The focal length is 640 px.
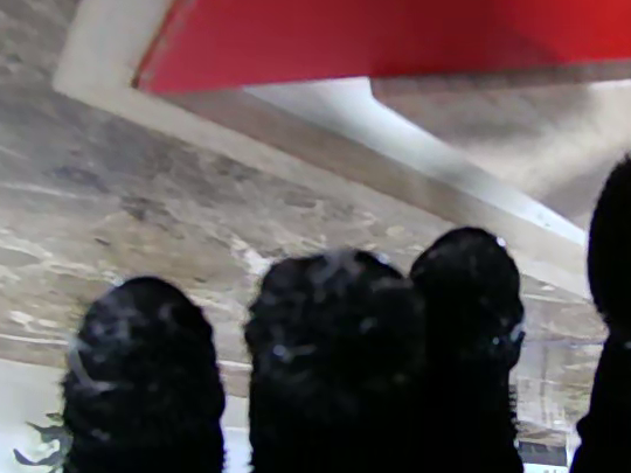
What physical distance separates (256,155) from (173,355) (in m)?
0.055

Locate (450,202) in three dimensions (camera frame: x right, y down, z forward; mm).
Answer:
(33, -8, 151)

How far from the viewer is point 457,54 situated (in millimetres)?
104

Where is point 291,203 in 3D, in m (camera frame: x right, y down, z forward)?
(-0.005, -0.009, 0.177)

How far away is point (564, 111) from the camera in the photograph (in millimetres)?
114

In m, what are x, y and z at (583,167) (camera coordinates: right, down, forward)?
(0.057, -0.015, 0.131)

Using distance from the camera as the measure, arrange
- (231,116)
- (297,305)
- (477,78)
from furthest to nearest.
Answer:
1. (231,116)
2. (477,78)
3. (297,305)

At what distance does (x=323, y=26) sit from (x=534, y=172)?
57mm

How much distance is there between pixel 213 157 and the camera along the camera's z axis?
16.2 cm

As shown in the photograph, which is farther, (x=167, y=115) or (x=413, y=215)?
(x=413, y=215)

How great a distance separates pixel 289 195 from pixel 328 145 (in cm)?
3.9

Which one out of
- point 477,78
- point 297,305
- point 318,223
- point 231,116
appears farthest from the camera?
point 318,223

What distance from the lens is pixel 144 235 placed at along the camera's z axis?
205 millimetres

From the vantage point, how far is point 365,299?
8.1 centimetres

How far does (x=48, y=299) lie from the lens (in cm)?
26.2

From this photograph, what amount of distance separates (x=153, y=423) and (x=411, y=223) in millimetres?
90

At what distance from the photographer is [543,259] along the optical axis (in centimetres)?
17.0

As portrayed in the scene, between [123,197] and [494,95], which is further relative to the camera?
[123,197]

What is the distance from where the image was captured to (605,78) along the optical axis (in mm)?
106

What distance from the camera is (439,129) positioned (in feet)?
0.399

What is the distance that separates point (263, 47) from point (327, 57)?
10mm

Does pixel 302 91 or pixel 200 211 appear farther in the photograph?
pixel 200 211

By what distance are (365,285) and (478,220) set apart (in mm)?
82
